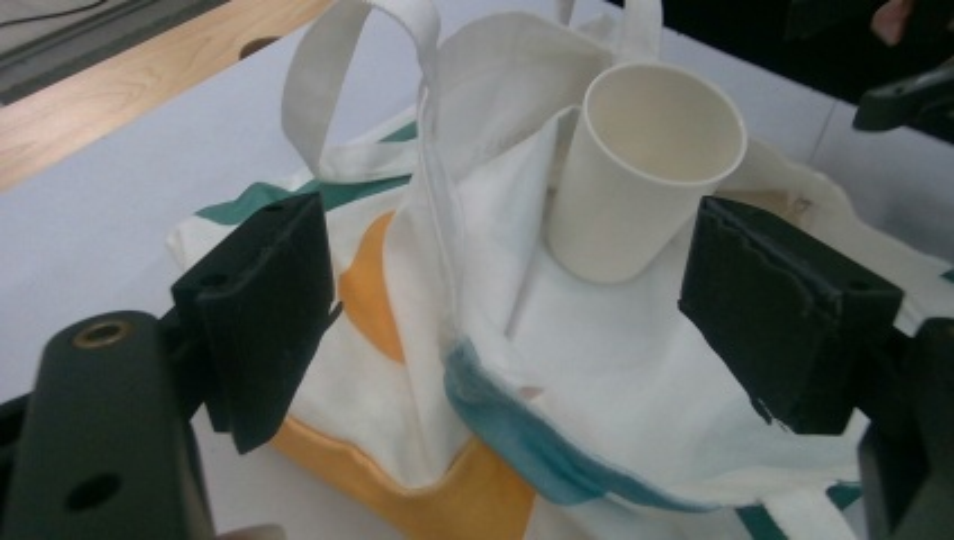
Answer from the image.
real length of the white cup:
11.2 cm
width across the white cup:
6.8 cm
nearer to lens (the cloth bag / the white cup):
the cloth bag
the white cup seen at column 658, row 147 distance from the cloth bag seen at column 520, row 408:
17.8 cm
